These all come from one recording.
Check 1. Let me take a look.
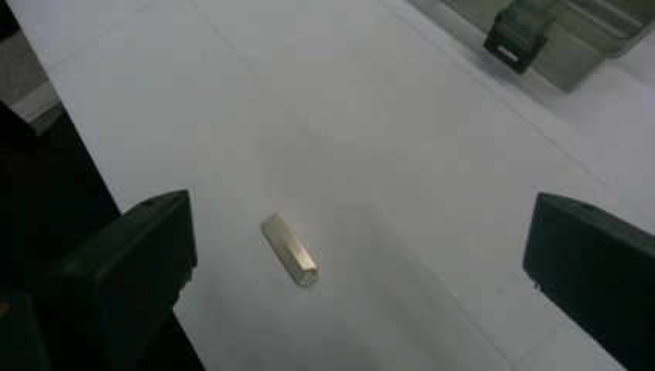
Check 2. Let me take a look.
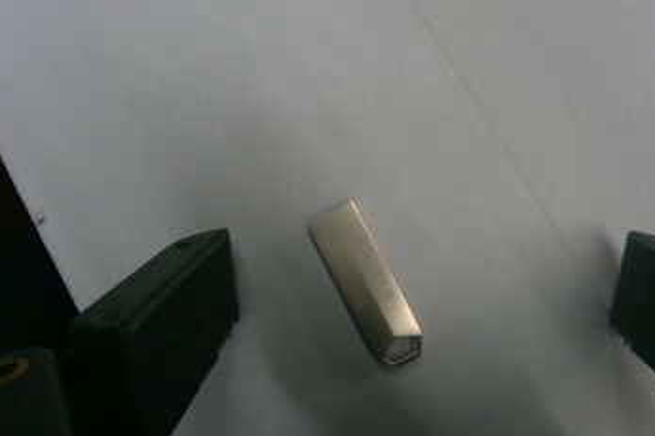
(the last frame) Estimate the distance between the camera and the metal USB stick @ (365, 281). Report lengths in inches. about 3.8 in
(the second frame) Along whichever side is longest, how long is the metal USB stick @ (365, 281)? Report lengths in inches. about 1.6 in
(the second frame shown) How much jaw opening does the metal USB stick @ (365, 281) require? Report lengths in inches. about 0.5 in
